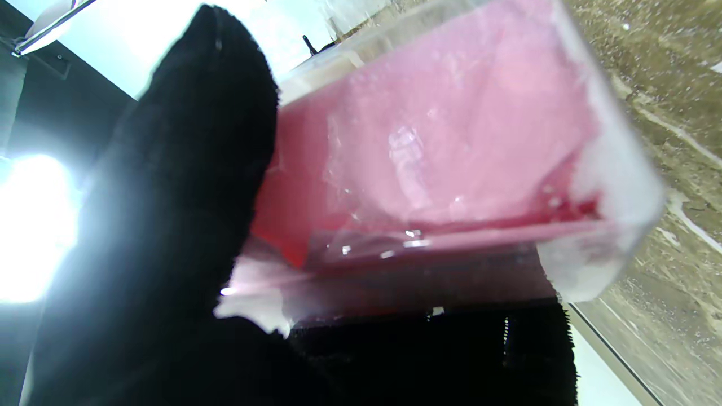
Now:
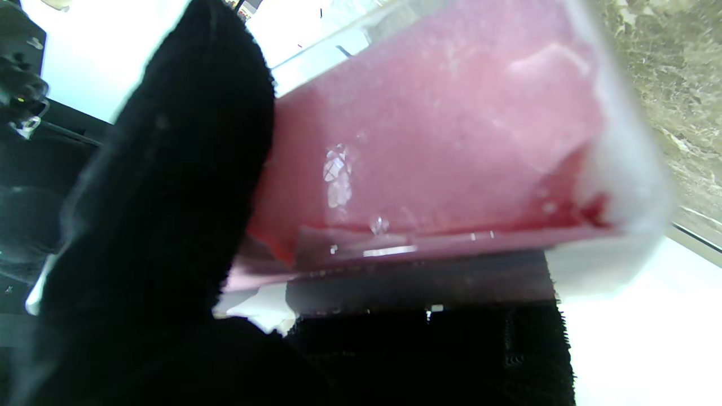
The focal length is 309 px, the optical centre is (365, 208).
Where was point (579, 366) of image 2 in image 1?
hidden
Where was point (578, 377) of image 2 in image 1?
hidden
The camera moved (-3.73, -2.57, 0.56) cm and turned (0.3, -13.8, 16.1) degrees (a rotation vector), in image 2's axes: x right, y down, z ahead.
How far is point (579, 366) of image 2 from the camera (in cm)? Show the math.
Match in image 1: hidden, so can't triangulate
Depth ≈ 44.9 cm
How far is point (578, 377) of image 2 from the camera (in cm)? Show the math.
Match in image 1: hidden, so can't triangulate
Depth ≈ 44.5 cm
